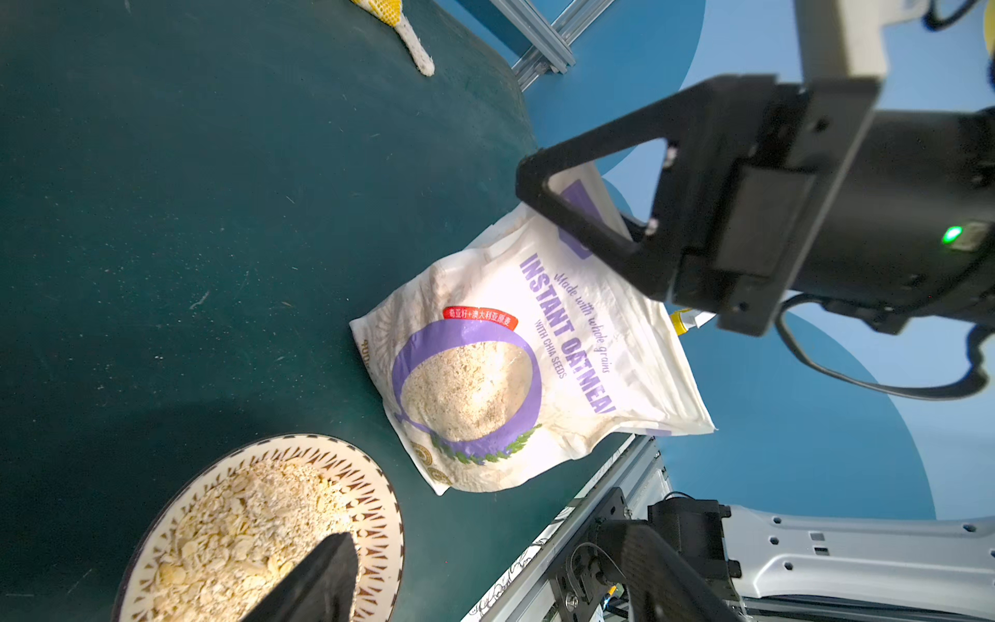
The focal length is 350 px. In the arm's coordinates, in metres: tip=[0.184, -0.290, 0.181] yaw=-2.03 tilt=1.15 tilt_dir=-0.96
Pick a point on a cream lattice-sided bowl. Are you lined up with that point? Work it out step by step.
Cream lattice-sided bowl: pixel (372, 485)
Spot straight below the gripper: (306, 526)
Offset right in the image ≈ 0.028 m
Offset up in the image ≈ 0.018 m
Image right, in the arm's axes = (cos(yaw), sin(yaw)) = (cos(-2.03), sin(-2.03)) = (-0.443, -0.896)
Image up, in the arm's axes = (-sin(yaw), cos(yaw)) = (0.896, -0.443)
Move = offset right × image right + offset up × image up = 0.028 × (-0.443, -0.896) + 0.018 × (0.896, -0.443) = (0.004, -0.033) m
Goal = tip + move = (0.184, -0.290) + (0.004, -0.033) = (0.188, -0.323) m
Length of the move = √(0.004² + (-0.033)²) = 0.033 m
Lined up (within 0.02 m)? 0.033 ≥ 0.02, so no
